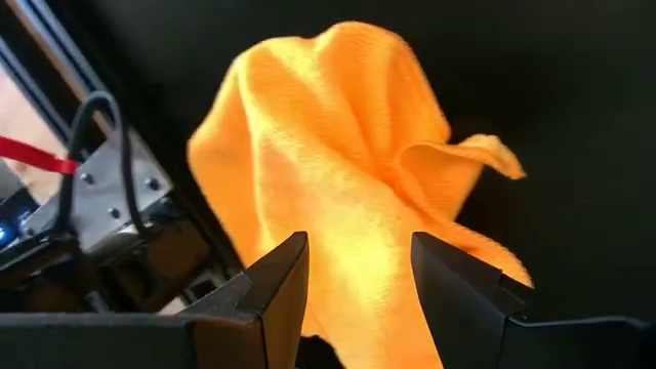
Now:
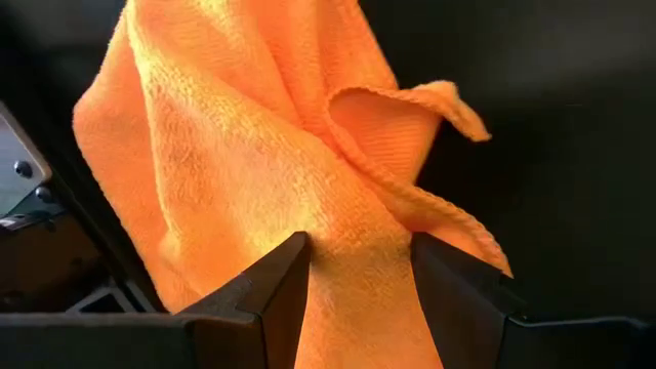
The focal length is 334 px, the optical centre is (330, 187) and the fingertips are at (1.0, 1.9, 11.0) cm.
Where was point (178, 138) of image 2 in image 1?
[279, 175]
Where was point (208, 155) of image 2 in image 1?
[301, 190]
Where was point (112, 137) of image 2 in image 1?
[221, 163]
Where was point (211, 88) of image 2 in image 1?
[310, 147]
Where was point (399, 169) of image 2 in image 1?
[448, 208]
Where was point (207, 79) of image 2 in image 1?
[306, 140]
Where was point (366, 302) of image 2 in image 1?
[412, 315]
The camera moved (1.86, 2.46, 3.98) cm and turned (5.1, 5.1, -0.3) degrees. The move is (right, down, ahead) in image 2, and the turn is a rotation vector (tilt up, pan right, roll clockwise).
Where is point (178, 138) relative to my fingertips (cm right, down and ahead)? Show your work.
Same point in image 1: (279, 175)
Lens distortion: small
Corrected for the turn = (279, 175) rotated by (-5.1, -5.1, 0.3) degrees = (248, 204)
Disparity in x = 248 − 178 = 70 px
Pixels from centre = 248 − 330 = -82 px
Depth = (focal length × move right − pixels from centre × move ahead) ÷ disparity = (334 × 1.86 − (-82) × 3.98) ÷ 70 = (621.24 − (-326.36)) ÷ 70 = 947.6 ÷ 70 = 13.5 cm
Right of the camera = (x − centre x) × depth ÷ focal length = (178 − 330) × 13.5 ÷ 334 = -6.1 cm
Down from the camera = (y − centre y) × depth ÷ focal length = (138 − 187) × 13.5 ÷ 334 = -2.0 cm
From the fingertips = (right, down, depth) − fingertips = (-6.1, -2.0, 13.5) − (1.0, 1.9, 11.0) = (-7.1, -3.9, 2.5) cm
Between the fingers? no
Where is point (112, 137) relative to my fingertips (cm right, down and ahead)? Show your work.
Same point in image 1: (221, 163)
Lens distortion: small
Corrected for the turn = (221, 163) rotated by (-5.1, -5.1, 0.3) degrees = (187, 192)
Disparity in x = 187 − 112 = 75 px
Pixels from centre = 187 − 330 = -143 px
Depth = (focal length × move right − pixels from centre × move ahead) ÷ disparity = (334 × 1.86 − (-143) × 3.98) ÷ 75 = (621.24 − (-569.14)) ÷ 75 = 1190.38 ÷ 75 = 15.9 cm
Right of the camera ≈ -10.6 cm
Down from the camera ≈ -2.4 cm
From the fingertips = (right, down, depth) − fingertips = (-10.6, -2.4, 15.9) − (1.0, 1.9, 11.0) = (-11.6, -4.3, 4.9) cm
Between the fingers? no
